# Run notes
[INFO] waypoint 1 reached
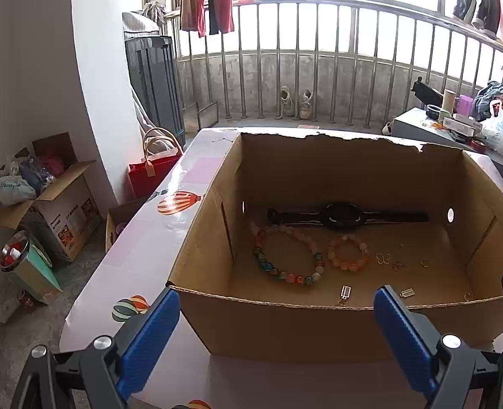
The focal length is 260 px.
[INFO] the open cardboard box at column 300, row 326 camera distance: 13.5 centimeters
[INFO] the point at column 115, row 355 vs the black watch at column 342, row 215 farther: the black watch at column 342, row 215
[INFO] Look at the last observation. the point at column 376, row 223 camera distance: 31.4 centimeters
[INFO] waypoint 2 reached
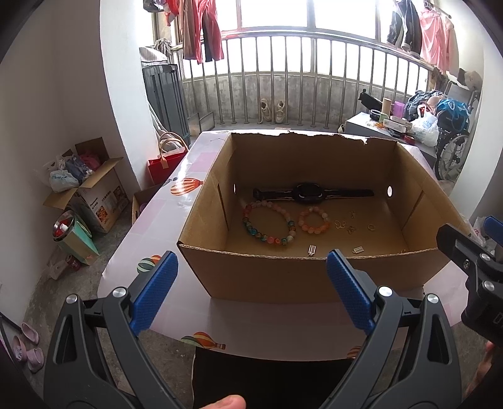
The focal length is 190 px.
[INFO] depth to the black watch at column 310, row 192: 32.4 centimeters
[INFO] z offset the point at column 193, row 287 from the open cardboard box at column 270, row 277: 7.3 centimeters
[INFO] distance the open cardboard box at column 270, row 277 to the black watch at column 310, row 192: 20.9 centimeters
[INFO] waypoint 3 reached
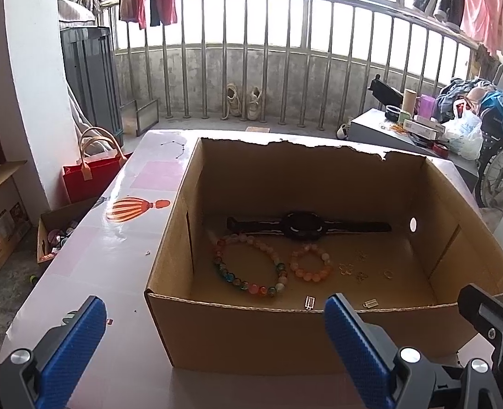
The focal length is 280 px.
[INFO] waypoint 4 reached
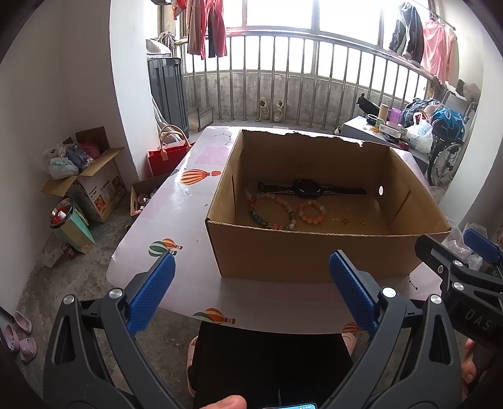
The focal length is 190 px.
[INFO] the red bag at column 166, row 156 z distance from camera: 100.7 centimeters
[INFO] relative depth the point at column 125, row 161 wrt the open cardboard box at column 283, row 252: 75.1 centimeters
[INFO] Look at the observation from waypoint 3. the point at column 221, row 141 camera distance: 31.7 centimeters
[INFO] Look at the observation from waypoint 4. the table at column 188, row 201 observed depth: 35.3 centimeters
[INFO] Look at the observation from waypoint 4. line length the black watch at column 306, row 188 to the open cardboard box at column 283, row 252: 20.3 centimeters
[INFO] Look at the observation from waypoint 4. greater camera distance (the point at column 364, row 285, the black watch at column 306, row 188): the black watch at column 306, row 188
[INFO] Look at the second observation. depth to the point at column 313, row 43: 134.8 centimeters
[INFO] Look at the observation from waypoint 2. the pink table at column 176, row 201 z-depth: 35.1 centimeters
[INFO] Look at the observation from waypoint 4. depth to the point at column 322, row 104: 180.2 centimeters
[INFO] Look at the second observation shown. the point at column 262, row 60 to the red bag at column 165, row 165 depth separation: 58.1 centimeters
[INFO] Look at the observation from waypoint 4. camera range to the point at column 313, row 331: 18.4 centimeters
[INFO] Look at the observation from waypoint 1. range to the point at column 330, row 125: 193.1 centimeters
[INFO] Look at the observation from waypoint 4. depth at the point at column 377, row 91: 151.2 centimeters
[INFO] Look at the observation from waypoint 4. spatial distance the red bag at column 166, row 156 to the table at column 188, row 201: 79.4 centimeters
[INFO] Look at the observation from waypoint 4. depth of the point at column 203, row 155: 48.8 centimeters
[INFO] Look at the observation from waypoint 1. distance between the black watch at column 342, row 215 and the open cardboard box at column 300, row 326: 20.8 centimeters
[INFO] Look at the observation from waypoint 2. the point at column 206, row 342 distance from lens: 16.7 centimeters
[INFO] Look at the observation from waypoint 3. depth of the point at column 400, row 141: 93.6 centimeters
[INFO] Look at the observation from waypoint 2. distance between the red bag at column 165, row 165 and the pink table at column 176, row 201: 75.9 centimeters
